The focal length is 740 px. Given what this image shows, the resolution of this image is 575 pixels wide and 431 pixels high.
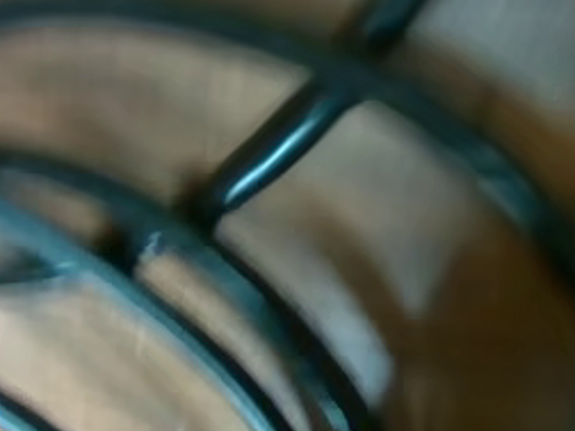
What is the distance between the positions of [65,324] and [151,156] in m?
0.032

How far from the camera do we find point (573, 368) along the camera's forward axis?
77 millimetres

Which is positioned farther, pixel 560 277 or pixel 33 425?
pixel 33 425

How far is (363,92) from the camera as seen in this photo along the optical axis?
7.6 centimetres

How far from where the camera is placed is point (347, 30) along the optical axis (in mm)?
74

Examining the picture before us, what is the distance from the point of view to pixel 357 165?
79mm

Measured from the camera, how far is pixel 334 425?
93 millimetres

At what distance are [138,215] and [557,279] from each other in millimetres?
50

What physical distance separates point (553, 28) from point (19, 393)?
9.4 cm

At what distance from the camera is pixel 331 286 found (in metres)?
0.086

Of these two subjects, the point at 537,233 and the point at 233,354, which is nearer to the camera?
the point at 537,233

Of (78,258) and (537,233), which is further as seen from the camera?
(78,258)

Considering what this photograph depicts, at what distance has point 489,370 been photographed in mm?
81

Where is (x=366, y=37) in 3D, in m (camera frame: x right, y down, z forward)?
(0.008, -0.017, 0.074)

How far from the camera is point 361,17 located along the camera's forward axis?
0.240 feet

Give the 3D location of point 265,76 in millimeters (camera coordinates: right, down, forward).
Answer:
(-2, -14, 80)

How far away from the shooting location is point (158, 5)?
82mm

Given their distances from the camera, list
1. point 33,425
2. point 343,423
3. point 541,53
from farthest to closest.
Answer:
1. point 33,425
2. point 343,423
3. point 541,53

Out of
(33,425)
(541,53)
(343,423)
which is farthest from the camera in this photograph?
(33,425)

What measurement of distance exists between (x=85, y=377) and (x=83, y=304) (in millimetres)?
13

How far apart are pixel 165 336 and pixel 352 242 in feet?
0.104

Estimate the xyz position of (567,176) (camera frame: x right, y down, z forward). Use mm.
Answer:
(27, -4, 70)

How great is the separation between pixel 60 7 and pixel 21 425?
2.63 inches
